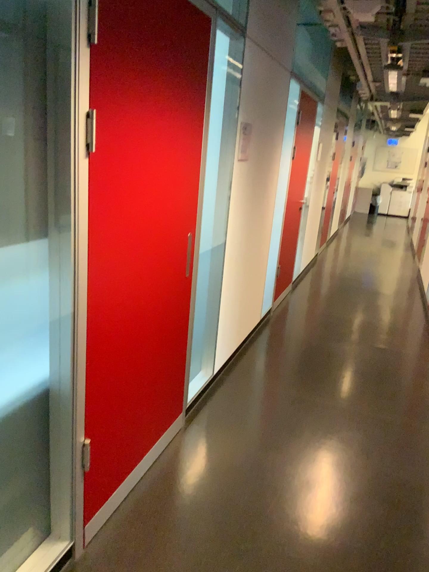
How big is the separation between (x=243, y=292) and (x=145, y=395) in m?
1.51

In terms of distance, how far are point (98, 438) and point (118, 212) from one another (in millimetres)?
867

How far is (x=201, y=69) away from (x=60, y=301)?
1.29 m

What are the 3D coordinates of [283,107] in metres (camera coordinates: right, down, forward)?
(0.56, -1.38, 3.80)

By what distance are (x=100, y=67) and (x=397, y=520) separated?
7.29ft

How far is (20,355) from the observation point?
1.46 meters

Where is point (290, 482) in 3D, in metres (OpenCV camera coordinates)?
(0.38, 1.00, 2.33)

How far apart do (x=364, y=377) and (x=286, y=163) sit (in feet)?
6.45

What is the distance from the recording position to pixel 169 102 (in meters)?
1.92

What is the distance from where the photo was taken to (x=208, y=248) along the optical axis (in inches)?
113

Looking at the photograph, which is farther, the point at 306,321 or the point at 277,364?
the point at 306,321

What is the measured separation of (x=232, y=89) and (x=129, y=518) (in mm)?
2297

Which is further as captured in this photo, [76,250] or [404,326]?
[404,326]

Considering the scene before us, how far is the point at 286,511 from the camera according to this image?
2139mm

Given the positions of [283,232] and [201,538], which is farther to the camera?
[283,232]

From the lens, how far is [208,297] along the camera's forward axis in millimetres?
2916

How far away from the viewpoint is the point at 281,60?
11.7ft

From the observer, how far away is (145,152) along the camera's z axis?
180cm

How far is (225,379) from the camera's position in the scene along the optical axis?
3.32 metres

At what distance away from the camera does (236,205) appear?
3090mm

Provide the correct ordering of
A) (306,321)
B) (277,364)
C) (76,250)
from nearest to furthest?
1. (76,250)
2. (277,364)
3. (306,321)

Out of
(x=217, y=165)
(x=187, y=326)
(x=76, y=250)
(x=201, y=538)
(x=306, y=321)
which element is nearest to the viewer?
(x=76, y=250)

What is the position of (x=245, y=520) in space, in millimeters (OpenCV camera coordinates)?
(140, 1047, 2064)
